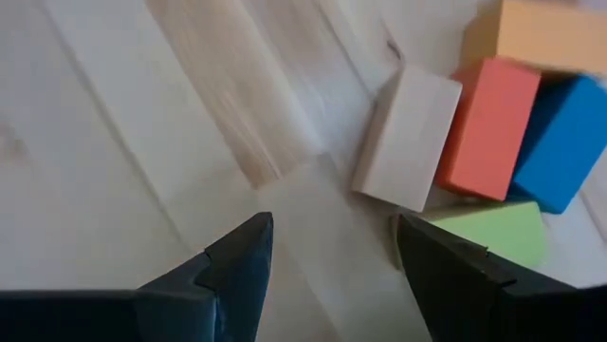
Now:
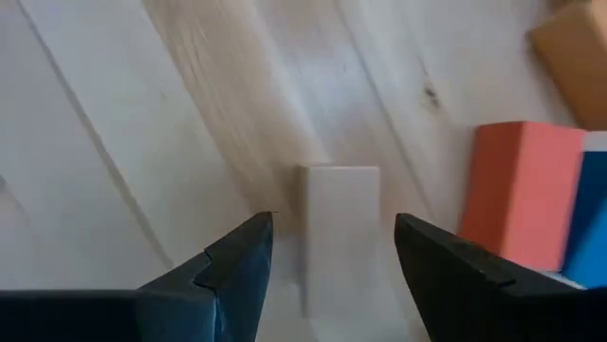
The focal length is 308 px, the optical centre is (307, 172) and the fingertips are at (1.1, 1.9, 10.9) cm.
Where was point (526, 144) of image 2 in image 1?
[483, 80]
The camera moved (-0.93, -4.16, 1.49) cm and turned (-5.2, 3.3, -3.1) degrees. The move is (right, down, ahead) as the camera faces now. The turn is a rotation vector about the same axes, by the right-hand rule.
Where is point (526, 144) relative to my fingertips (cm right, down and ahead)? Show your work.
Match in image 1: (483, 80)
Lens distortion: small
With the camera's turn undone = (483, 80) rotated by (5.2, -3.3, 3.1) degrees = (470, 61)
Parallax in y = 61 − 144 = -83 px
Pixels from centre = 61 − 172 = -111 px
Depth = (focal length × move down − pixels from centre × move ahead) ÷ parallax = (308 × (-4.16) − (-111) × 1.49) ÷ (-83) = (-1281.28 − (-165.39)) ÷ (-83) = -1115.89 ÷ (-83) = 13.4 cm
Right of the camera ≈ 9.7 cm
Down from the camera ≈ -1.2 cm
From the fingertips = (right, down, depth) − fingertips = (9.7, -1.2, 13.4) − (1.1, 1.9, 10.9) = (8.6, -3.1, 2.5) cm
Between the fingers? no
